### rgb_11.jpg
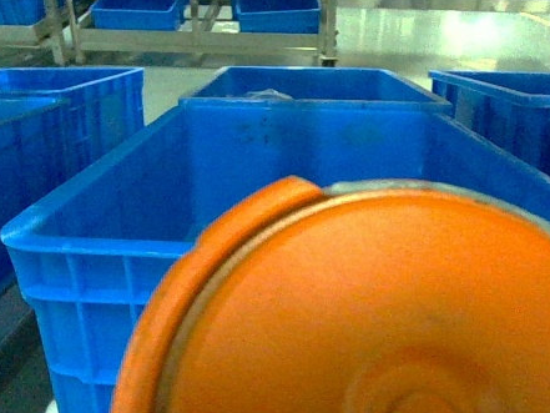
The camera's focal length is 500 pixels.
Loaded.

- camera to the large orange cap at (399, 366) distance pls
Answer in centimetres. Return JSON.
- {"value_cm": 7.1}
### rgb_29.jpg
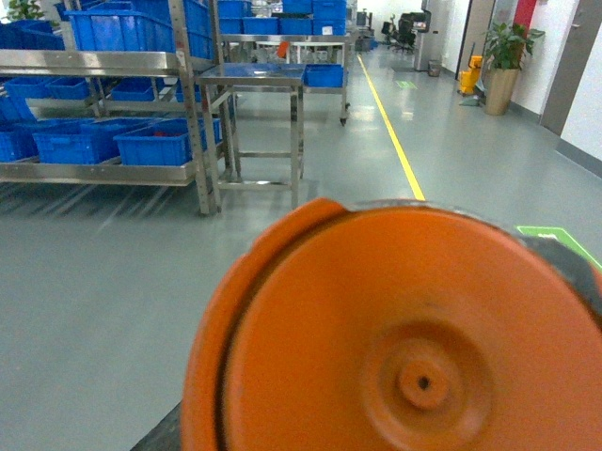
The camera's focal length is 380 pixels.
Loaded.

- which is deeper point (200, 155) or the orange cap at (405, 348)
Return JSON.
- {"value": "point (200, 155)"}
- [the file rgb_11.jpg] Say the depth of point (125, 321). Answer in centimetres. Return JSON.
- {"value_cm": 24.1}
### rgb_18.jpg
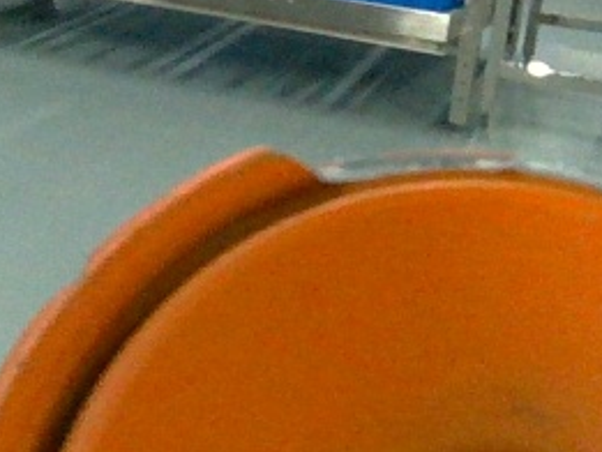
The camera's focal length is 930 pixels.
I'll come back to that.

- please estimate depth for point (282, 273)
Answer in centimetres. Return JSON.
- {"value_cm": 11.5}
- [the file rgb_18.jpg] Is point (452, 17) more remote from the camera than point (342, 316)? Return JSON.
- {"value": true}
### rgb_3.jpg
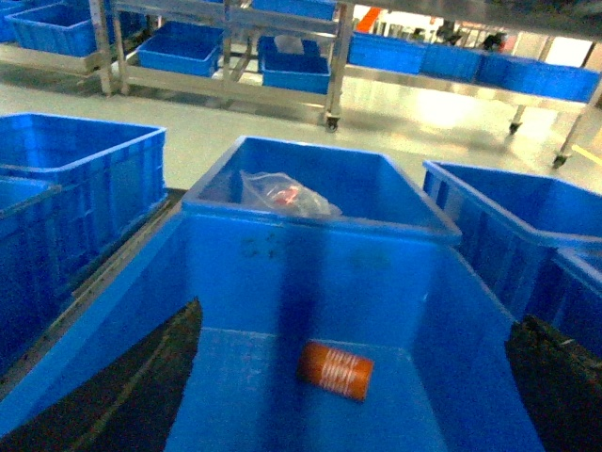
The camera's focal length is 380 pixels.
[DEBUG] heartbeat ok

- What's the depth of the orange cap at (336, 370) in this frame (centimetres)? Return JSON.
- {"value_cm": 40.6}
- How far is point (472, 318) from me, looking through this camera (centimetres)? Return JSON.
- {"value_cm": 35.6}
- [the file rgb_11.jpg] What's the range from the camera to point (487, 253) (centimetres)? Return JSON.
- {"value_cm": 7.7}
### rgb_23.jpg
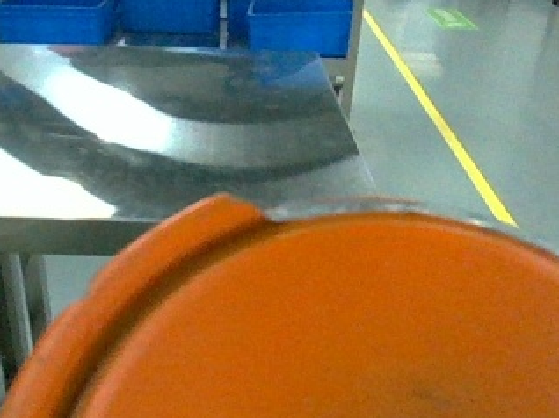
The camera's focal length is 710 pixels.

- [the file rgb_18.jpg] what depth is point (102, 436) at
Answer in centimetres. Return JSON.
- {"value_cm": 10.4}
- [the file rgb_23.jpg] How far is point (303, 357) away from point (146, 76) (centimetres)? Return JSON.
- {"value_cm": 95.3}
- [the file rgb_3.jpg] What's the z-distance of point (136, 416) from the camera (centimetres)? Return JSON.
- {"value_cm": 6.9}
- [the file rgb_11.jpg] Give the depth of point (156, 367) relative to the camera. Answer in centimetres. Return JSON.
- {"value_cm": 7.4}
